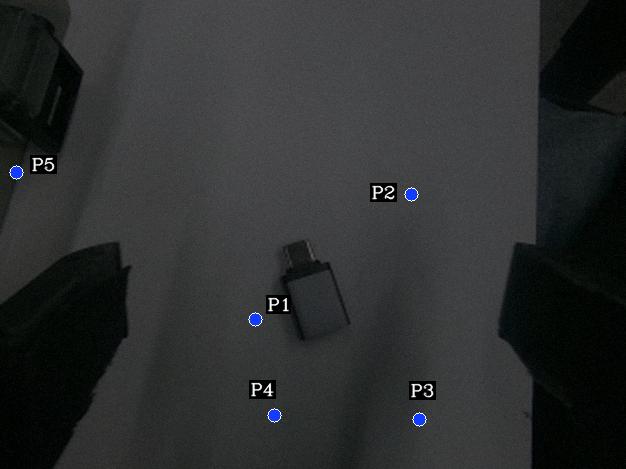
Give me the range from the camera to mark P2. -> 13.1 centimeters.
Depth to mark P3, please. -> 11.7 centimeters or so.
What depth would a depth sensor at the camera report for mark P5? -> Mark P5 sits about 11.0 centimeters away.
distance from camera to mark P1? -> I'd say 11.5 centimeters.
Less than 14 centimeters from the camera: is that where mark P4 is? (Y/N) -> Y
